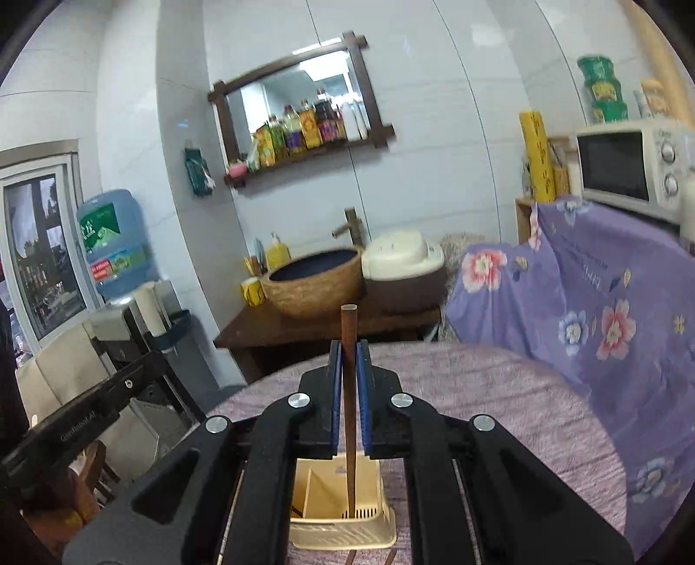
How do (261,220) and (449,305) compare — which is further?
(261,220)

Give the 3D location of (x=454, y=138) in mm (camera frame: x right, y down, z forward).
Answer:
(446, -598, 945)

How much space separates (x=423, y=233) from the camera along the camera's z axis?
1.11 meters

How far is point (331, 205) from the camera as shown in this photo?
3.679 feet

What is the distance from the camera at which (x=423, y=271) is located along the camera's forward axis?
0.67 metres

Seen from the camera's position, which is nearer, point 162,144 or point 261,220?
point 162,144

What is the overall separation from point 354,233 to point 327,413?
40.09 inches

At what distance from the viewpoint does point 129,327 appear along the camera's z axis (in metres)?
0.66

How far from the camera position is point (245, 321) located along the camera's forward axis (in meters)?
0.98

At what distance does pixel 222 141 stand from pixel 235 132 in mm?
78

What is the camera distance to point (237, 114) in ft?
3.35

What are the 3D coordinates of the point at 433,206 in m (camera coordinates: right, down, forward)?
(0.360, -0.315, 1.066)

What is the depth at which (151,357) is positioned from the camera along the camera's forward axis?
0.14 meters

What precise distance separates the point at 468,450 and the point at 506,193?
4.024 ft

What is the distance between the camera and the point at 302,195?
112.0cm

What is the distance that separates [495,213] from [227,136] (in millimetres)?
1276

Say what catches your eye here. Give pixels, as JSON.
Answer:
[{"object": "brown wooden chopstick", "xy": [350, 417]}]

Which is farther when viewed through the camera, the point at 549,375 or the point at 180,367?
the point at 180,367
